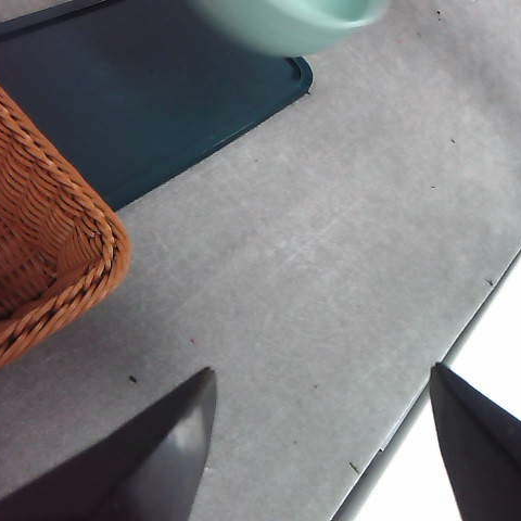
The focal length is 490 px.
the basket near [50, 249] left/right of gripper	left
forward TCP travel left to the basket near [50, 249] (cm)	18
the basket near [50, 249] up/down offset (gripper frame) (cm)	3 down
